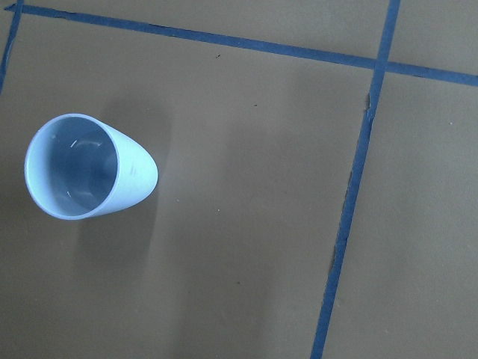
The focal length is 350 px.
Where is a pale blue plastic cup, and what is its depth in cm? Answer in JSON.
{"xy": [87, 171], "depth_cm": 32.8}
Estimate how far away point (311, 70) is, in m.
0.338
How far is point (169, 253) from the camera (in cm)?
34.9
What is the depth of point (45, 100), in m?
0.377
